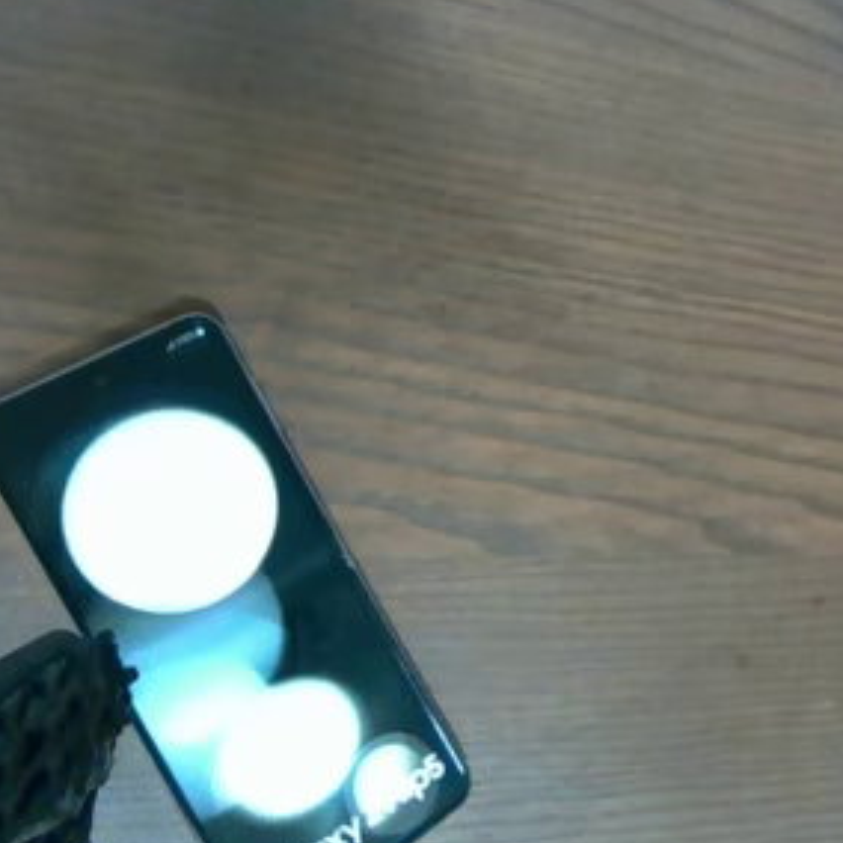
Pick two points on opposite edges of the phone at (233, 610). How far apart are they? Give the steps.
Actual size ~ 6.4 cm
Edges: (132, 667), (347, 547)
Size in the image = sqrt((347 - 132)**2 + (667 - 547)**2) = 246 px
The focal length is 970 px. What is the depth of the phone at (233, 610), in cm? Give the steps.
Depth = focal length * actual size / size in the image = 970 * 6.4 / 246 = 25.2 cm
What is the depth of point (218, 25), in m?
0.304
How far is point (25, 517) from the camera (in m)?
0.251
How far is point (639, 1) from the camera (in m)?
0.370
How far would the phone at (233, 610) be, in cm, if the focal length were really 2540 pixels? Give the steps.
Depth = focal length * actual size / size in the image = 2540 * 6.4 / 246 = 66.1 cm
